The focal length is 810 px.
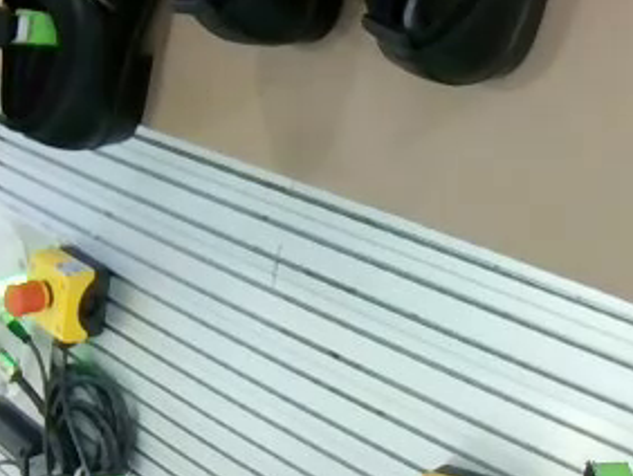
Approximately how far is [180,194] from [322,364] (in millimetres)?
217

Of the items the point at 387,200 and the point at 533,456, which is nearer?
the point at 387,200

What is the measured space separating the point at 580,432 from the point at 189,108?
0.361 meters

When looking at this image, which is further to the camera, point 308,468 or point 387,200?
point 308,468

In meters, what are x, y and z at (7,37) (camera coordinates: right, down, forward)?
(-0.203, -0.132, 0.500)

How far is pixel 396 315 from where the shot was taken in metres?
0.643

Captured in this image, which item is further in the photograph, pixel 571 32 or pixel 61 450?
pixel 61 450

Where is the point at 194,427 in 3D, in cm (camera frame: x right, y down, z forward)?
(-12.5, 19.1, 80.8)

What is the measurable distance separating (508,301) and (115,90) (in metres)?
0.317

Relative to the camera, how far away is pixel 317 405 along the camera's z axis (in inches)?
27.81

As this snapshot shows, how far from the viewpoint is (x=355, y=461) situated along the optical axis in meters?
0.688

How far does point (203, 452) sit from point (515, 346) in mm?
370

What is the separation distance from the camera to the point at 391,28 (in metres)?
0.363

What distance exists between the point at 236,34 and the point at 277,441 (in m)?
0.423

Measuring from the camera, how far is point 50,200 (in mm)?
904

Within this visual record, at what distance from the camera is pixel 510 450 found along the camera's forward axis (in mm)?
595

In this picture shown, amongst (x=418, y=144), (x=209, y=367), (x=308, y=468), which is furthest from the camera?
(x=209, y=367)

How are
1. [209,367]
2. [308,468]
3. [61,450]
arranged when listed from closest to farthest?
[308,468] < [209,367] < [61,450]

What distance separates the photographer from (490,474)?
607 millimetres

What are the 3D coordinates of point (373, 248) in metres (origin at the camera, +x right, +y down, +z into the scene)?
(0.045, 0.008, 0.647)

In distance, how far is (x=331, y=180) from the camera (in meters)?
0.500

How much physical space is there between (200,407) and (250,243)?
7.35 inches

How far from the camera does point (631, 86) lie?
0.382 metres
